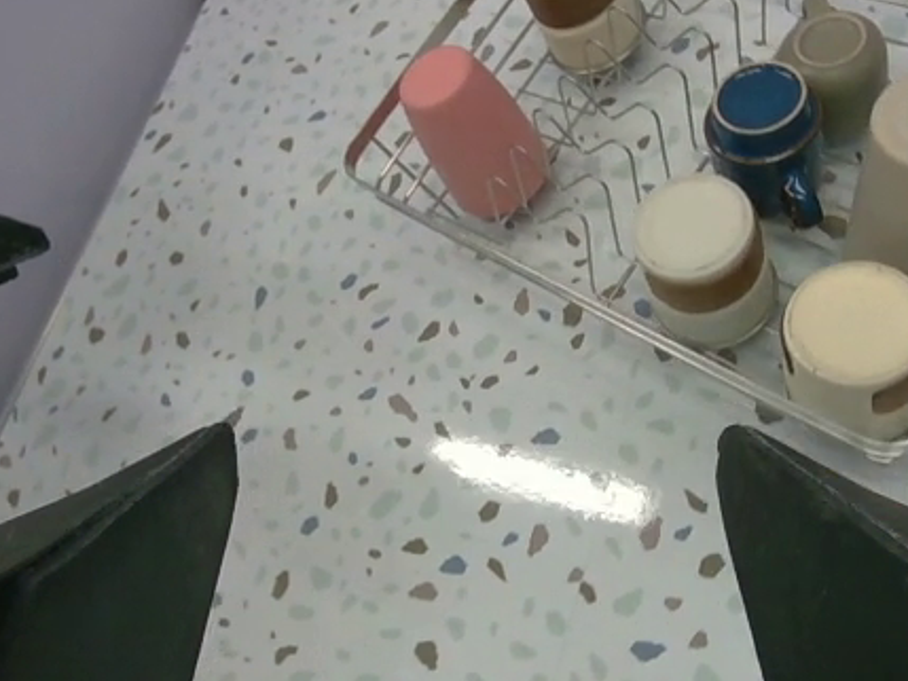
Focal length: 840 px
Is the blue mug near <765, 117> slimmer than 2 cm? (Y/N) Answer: N
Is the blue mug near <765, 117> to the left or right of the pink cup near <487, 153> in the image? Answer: Right
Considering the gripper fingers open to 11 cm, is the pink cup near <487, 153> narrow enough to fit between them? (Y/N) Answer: Y
